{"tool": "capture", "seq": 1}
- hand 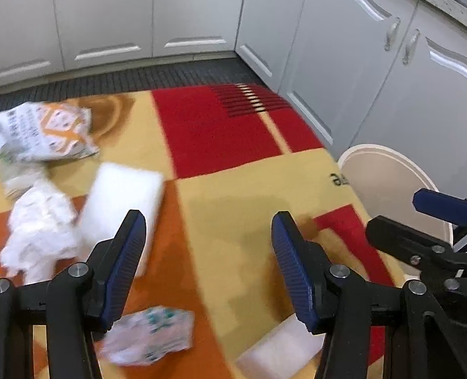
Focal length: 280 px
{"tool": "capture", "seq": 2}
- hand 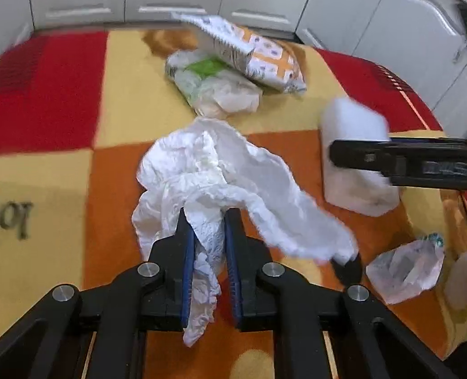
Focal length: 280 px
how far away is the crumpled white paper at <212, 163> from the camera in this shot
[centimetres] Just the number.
14.5
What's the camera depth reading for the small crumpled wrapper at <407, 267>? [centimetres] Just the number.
15.0
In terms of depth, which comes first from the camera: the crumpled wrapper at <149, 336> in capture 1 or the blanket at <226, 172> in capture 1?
crumpled wrapper
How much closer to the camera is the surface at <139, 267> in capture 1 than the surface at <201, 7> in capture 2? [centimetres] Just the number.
89.0
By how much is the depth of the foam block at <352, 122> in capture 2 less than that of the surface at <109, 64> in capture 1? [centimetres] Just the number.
96.4
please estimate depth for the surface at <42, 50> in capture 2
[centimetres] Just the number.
20.9
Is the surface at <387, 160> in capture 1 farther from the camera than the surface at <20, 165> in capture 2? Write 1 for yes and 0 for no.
1
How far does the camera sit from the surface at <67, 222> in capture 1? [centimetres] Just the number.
16.6
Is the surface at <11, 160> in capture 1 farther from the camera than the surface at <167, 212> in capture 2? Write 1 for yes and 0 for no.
1
